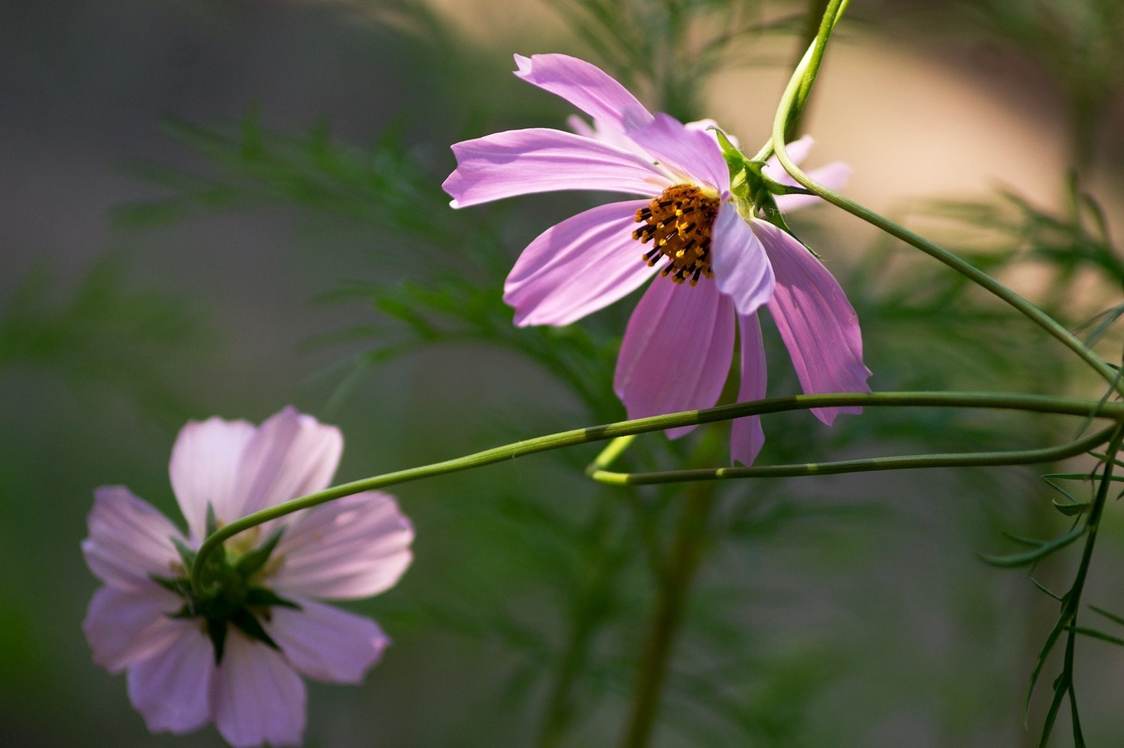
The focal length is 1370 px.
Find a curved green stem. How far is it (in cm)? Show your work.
Position in the image: (656, 426)
Edge pixels: (205, 541), (1122, 406)
Apparent span = √((1122 - 205)² + (541 - 406)²) = 927 px
Real span ≈ 11.4 cm
Distance from the camera = focal length × real span / apparent span = 1370 × 11.4 / 927 = 16.8 cm
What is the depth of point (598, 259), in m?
0.206
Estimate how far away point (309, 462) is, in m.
0.220
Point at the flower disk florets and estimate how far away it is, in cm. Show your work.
Position in the image: (679, 232)
Edge pixels: (676, 185), (681, 282)
Apparent span = √((681 - 676)² + (282 - 185)²) = 97 px
Real span ≈ 1.5 cm
Distance from the camera = focal length × real span / apparent span = 1370 × 1.5 / 97 = 21.2 cm
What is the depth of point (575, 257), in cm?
20.4
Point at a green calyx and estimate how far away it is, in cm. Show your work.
Position in the image: (227, 593)
Edge pixels: (172, 541), (299, 609)
Apparent span = √((299 - 172)² + (609 - 541)²) = 144 px
Real span ≈ 2.3 cm
Distance from the camera = focal length × real span / apparent span = 1370 × 2.3 / 144 = 21.9 cm
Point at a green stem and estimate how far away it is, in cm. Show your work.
Position in the image: (859, 467)
Edge pixels: (589, 476), (1106, 440)
Apparent span = √((1106 - 589)² + (476 - 440)²) = 518 px
Real span ≈ 6.1 cm
Distance from the camera = focal length × real span / apparent span = 1370 × 6.1 / 518 = 16.1 cm
